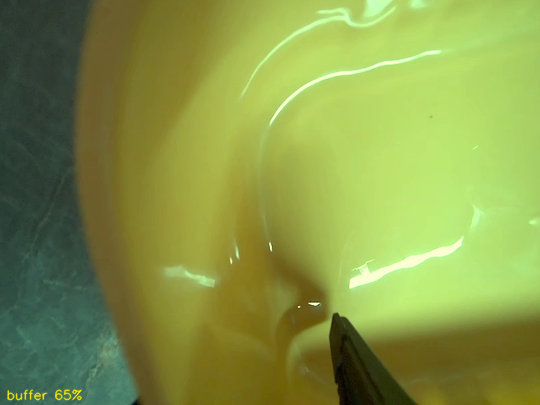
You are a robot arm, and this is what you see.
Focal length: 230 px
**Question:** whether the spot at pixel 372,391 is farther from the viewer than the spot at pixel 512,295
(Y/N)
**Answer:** N.

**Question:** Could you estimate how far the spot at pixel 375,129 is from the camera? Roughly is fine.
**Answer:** 3 inches.

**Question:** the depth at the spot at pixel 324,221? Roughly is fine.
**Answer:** 4 inches.

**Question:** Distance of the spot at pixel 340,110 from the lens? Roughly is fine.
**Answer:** 3 inches.

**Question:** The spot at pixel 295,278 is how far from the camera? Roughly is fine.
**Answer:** 4 inches.

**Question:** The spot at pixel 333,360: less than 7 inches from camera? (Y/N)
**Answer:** Y.

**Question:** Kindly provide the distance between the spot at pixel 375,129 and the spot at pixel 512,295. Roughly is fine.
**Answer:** 3 inches.

